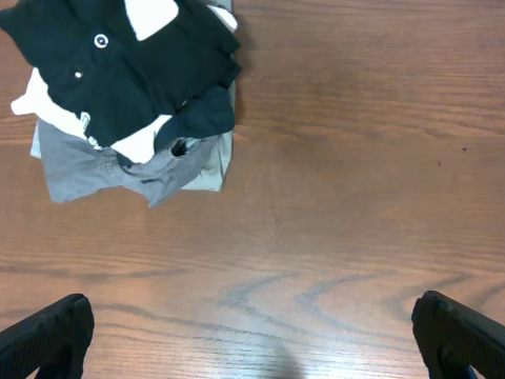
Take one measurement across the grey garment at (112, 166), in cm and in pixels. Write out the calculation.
True size ~ 21.7 cm
Endpoints: (42, 160), (198, 174)
Apparent size = sqrt((198 - 42)**2 + (174 - 160)**2) = 157 px
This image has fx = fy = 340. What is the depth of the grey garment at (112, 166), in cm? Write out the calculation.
Depth = focal length * true size / apparent size = 340 * 21.7 / 157 = 47.0 cm
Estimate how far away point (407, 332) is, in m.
0.424
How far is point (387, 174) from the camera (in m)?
0.461
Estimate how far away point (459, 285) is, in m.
0.427
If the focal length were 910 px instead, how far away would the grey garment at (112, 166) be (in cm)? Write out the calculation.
Depth = focal length * true size / apparent size = 910 * 21.7 / 157 = 125.8 cm
